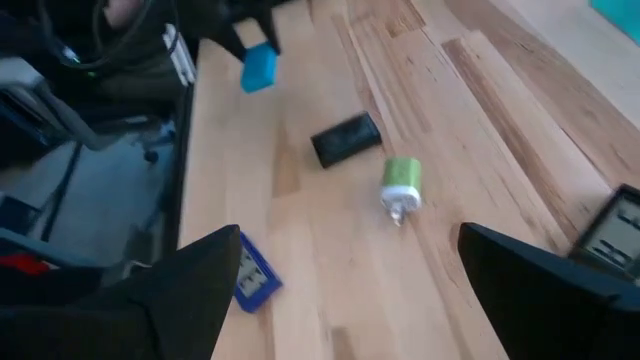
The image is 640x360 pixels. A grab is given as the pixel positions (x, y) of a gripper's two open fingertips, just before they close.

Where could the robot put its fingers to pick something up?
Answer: [[336, 120], [359, 169]]

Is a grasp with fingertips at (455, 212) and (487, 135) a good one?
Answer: No

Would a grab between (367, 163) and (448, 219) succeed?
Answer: Yes

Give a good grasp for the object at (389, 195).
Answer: [[371, 196], [435, 197]]

